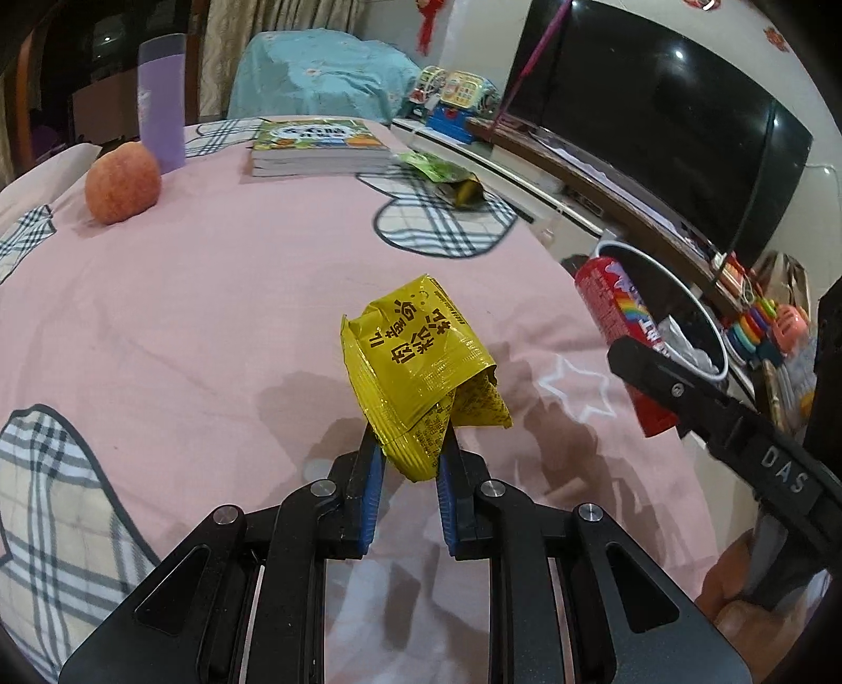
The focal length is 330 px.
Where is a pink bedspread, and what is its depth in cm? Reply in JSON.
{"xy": [211, 295], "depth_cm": 18.4}
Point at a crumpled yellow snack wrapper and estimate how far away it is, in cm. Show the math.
Location: (416, 369)
Opposite edges: (361, 410), (484, 347)
Apparent span = sqrt((484 - 361)**2 + (410 - 347)**2) = 138 px
Actual span ~ 4.6 cm
Distance = focal length * actual span / apparent span = 330 * 4.6 / 138 = 11.0 cm
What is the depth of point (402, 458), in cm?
9.8
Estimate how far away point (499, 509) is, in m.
0.070
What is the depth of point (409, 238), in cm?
26.7
